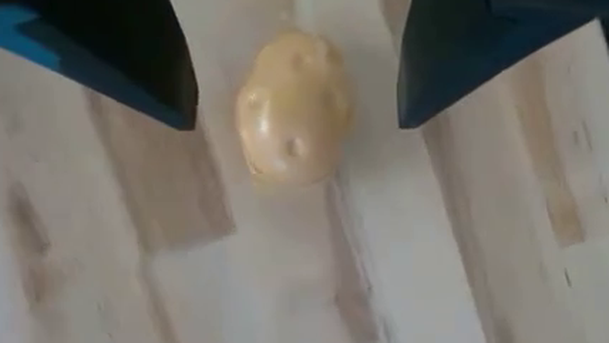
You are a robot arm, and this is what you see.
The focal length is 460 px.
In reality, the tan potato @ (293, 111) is 4 cm wide.
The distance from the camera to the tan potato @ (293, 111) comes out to 17 cm.
